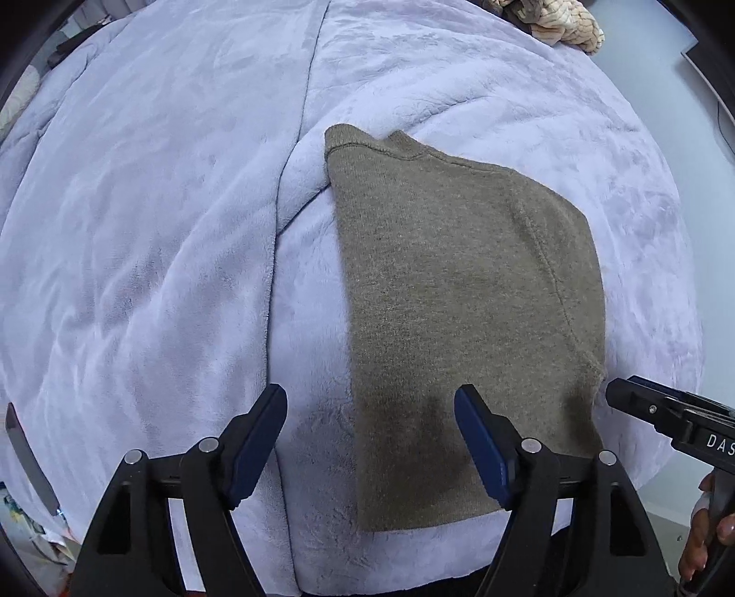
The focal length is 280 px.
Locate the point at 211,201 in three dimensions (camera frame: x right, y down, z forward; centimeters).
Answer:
(-13.5, -9.6, 20.7)

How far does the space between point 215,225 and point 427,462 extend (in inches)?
9.38

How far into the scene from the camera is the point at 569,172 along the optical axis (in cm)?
27.3

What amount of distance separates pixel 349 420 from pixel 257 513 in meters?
0.106

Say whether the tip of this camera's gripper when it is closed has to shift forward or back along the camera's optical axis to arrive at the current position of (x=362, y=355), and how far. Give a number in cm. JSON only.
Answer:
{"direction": "forward", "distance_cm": 4.1}

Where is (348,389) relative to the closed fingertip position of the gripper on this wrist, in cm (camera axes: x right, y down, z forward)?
(-1.2, 1.8, 5.8)

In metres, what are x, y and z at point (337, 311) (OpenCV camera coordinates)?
(-0.020, 0.000, 0.196)

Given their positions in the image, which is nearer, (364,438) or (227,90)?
(364,438)

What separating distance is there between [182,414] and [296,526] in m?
0.122

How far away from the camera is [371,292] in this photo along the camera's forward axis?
182 millimetres

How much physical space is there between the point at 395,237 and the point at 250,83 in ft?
0.993

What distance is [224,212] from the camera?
20.3 cm

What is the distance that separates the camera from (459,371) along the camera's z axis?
0.175 meters

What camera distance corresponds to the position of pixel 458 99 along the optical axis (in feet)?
0.862

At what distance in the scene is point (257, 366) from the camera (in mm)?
182

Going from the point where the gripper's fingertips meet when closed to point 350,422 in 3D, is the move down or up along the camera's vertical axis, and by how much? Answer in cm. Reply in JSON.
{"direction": "down", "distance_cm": 4.1}

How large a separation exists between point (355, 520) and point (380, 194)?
247 mm

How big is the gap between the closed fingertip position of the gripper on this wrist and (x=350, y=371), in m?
0.059

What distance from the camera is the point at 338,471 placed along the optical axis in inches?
7.01

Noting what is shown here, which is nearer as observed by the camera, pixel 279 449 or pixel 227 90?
pixel 279 449

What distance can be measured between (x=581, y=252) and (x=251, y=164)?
1.032 ft

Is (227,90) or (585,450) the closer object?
(585,450)

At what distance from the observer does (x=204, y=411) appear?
17.3 cm

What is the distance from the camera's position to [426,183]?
0.211 meters

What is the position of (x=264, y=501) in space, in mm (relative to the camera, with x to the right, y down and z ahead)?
(-74, 139, 164)
